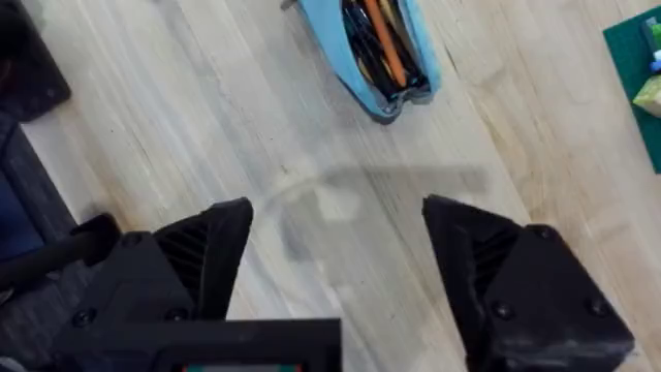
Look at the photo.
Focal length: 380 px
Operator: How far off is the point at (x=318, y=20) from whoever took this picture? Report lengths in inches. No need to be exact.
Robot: I'd say 13in.
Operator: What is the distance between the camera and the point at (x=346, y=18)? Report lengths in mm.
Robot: Somewhere near 356mm.
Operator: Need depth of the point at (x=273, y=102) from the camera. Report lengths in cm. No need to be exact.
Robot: I'd say 41cm.
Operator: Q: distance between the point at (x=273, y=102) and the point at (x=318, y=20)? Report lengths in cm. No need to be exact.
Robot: Looks like 10cm.
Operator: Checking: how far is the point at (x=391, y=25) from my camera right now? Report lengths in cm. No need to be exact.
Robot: Looks like 35cm.
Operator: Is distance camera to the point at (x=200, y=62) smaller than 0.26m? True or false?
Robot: False.
